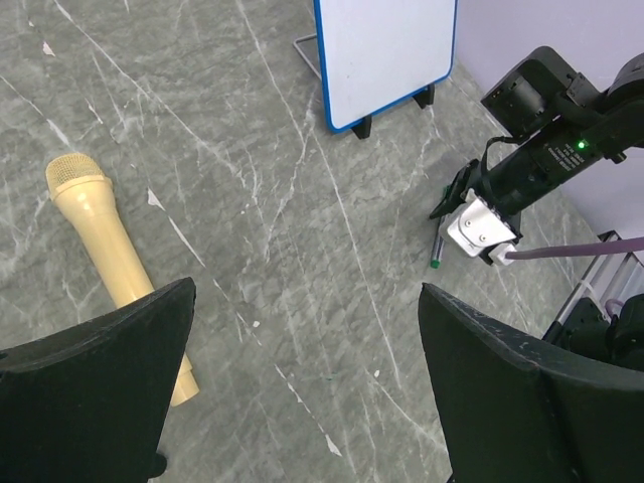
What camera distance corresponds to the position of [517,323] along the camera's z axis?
1.756 ft

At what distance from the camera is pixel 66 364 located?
76 mm

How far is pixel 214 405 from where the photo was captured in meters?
0.350

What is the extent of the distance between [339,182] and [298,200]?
67 millimetres

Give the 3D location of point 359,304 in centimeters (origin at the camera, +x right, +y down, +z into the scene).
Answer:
(4.4, 6.8, 44.7)

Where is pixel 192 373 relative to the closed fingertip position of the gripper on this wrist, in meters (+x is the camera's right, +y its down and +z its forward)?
(-0.109, 0.099, 0.203)

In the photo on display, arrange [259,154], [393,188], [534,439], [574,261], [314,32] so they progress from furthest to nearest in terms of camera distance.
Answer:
[574,261], [314,32], [393,188], [259,154], [534,439]

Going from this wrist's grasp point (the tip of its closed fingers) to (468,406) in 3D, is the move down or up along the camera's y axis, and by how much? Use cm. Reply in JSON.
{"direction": "down", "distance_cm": 2.3}

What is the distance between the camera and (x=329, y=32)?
0.429 meters

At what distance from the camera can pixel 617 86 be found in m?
0.317

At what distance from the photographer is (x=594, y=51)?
0.604 m

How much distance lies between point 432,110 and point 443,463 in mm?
497

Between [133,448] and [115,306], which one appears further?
[115,306]

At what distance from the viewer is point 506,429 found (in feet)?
0.255

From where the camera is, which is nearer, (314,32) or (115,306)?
(115,306)

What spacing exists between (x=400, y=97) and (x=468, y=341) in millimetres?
527

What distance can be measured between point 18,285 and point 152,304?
291 millimetres

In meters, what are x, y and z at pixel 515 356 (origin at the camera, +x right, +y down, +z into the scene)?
(0.040, 0.023, 0.081)

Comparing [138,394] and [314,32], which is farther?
[314,32]

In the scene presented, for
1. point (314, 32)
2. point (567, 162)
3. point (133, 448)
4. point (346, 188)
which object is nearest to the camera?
point (133, 448)

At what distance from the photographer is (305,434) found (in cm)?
37.3

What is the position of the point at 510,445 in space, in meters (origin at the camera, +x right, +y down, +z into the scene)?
(0.037, 0.039, 0.076)

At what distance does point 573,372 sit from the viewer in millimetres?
70

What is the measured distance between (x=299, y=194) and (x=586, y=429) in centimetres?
42.5

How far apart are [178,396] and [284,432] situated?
0.107 meters

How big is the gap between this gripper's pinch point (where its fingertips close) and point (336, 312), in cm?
28.9

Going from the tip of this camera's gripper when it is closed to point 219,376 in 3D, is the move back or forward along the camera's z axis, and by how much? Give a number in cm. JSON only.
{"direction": "forward", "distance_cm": 21.1}
